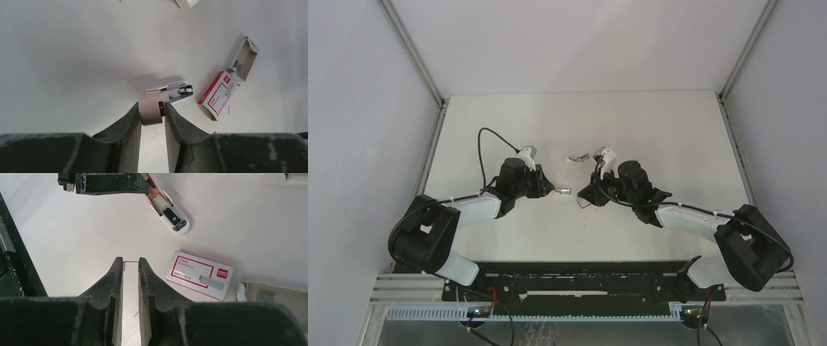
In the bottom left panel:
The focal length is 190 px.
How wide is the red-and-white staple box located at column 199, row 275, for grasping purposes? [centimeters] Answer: 3.7
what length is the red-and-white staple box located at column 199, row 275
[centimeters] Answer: 6.7
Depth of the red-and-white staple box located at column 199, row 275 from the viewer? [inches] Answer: 8.5
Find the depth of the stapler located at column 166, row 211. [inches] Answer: 9.9
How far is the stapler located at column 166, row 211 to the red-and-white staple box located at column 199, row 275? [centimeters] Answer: 9.0
